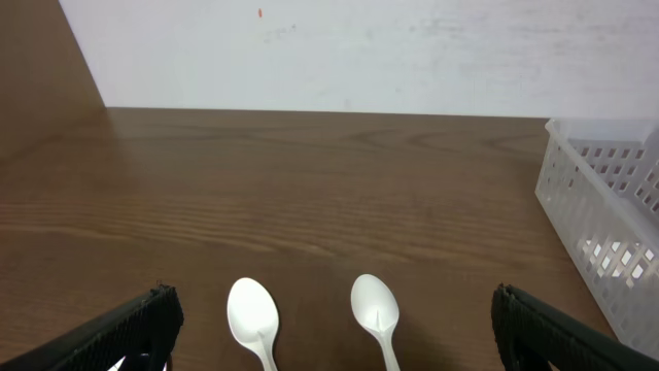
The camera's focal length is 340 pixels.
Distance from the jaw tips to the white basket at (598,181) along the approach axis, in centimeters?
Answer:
About 17.1 cm
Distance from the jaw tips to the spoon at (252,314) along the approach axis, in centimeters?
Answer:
About 12.3 cm
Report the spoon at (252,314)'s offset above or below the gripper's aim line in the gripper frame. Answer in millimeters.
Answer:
Down: 137 mm
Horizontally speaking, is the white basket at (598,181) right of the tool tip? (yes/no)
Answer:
Yes
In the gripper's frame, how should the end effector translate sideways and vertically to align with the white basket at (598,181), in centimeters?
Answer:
Right: 21.6 cm and down: 4.3 cm
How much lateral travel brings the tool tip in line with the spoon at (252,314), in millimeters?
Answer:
Left: 63 mm
